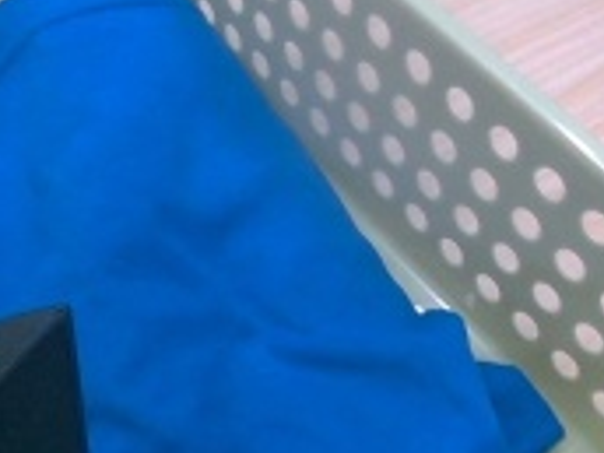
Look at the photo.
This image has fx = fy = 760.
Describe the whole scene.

A smooth blue cloth with a few soft creases fills much of the view, lying against a pale grey-green wall with rows of round holes. A pale pinkish surface shows beyond the wall and through the holes. A dark, angular part of the gripper pokes in at the lower left.

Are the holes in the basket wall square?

No, they're round.

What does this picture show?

A piece of blue fabric lies beside the light-colored, perforated wall of what looks like a basket, with a dark gripper part at the lower left.

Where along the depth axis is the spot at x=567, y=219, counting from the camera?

The spot at x=567, y=219 has a depth from the camera of 177 millimetres.

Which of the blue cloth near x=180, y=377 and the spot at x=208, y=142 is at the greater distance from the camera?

In terms of distance to the camera, between the blue cloth near x=180, y=377 and the spot at x=208, y=142 the larger belongs to the spot at x=208, y=142.

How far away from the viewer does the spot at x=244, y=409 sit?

Looking through the camera, the spot at x=244, y=409 is about 194 millimetres away.

